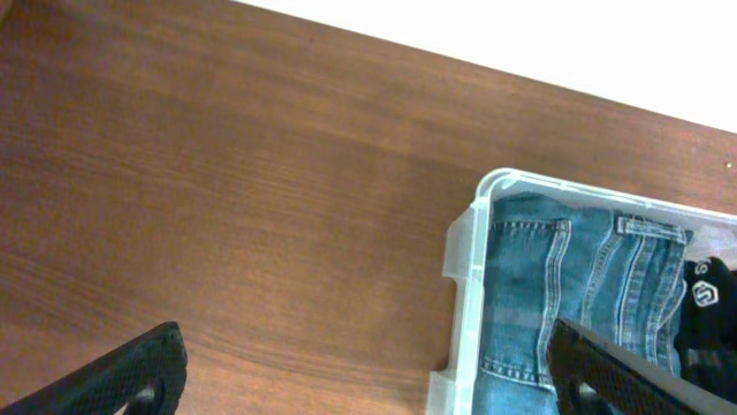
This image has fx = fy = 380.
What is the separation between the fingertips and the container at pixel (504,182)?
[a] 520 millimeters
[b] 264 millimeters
b
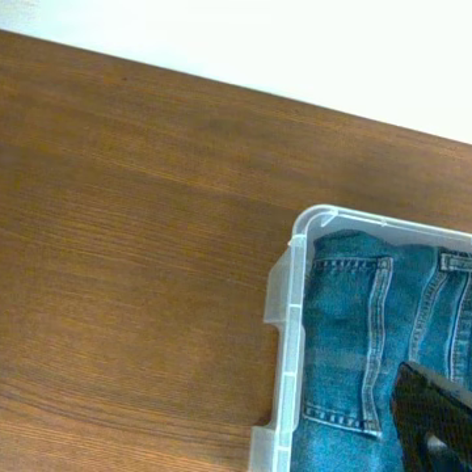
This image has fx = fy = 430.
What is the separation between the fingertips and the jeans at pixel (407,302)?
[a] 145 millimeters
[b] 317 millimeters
b
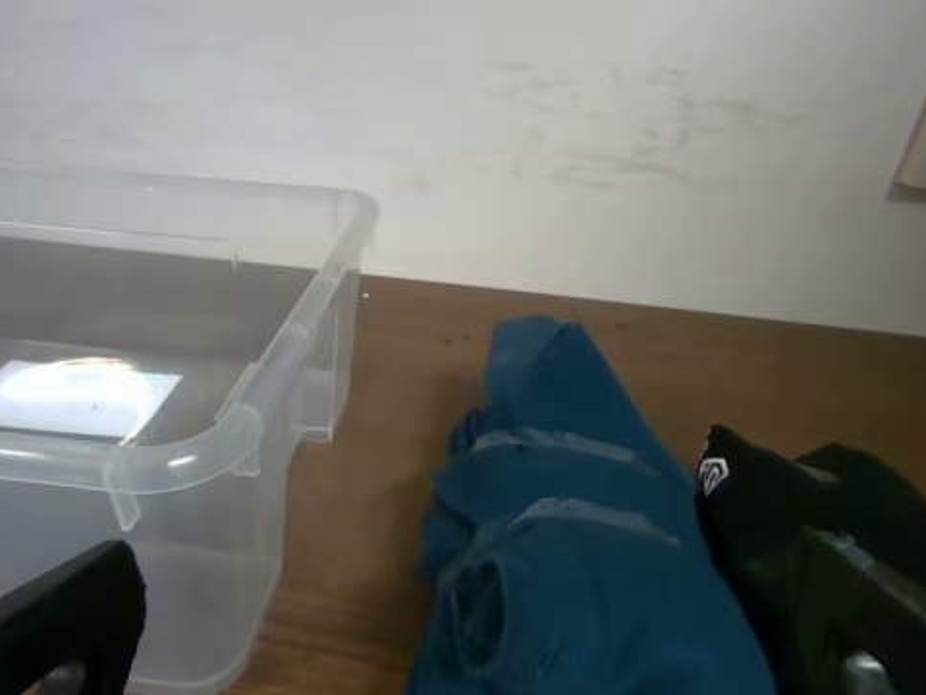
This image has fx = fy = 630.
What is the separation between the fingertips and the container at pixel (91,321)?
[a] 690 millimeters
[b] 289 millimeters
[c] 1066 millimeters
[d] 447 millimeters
d
